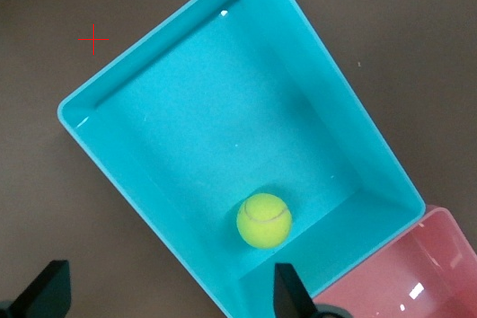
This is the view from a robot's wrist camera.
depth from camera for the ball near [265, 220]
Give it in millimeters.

Around 404 mm

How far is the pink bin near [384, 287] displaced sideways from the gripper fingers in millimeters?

Right by 276 mm

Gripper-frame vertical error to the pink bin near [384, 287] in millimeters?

Down by 179 mm

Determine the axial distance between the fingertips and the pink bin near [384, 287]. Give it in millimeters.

Around 300 mm

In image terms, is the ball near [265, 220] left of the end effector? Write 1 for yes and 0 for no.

0

